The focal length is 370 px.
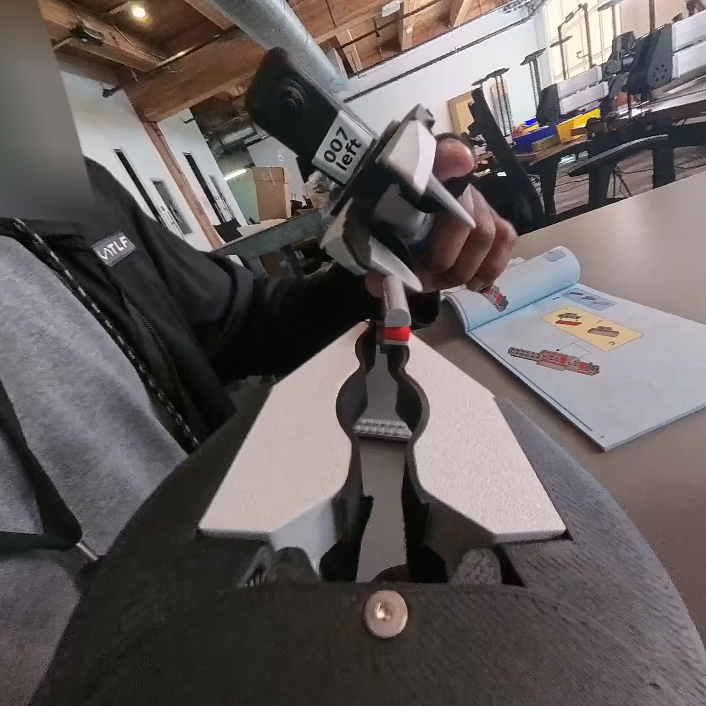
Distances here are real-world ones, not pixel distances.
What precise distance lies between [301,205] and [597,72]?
196.9 cm

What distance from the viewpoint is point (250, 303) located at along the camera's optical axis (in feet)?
1.401

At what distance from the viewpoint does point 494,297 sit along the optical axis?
35.6cm

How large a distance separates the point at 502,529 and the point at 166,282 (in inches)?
14.80

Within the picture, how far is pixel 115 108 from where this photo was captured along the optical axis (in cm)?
463.6

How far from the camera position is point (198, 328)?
0.391 m

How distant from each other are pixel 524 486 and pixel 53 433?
0.240 meters

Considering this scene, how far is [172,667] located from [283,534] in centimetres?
2.2

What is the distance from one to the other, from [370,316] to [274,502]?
0.965ft

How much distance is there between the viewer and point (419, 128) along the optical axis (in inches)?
6.70

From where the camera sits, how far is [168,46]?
468.2 cm

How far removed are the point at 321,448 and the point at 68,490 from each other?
20.3 centimetres

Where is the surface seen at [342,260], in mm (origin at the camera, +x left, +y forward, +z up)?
(4, 182, 45)

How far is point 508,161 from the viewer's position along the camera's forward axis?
3.858 ft

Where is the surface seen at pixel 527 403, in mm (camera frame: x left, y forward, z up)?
(-123, 248, -35)

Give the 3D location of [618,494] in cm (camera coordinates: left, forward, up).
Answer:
(-13.0, 16.7, -6.9)

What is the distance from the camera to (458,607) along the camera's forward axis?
50 mm

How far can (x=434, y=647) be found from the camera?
4.6cm
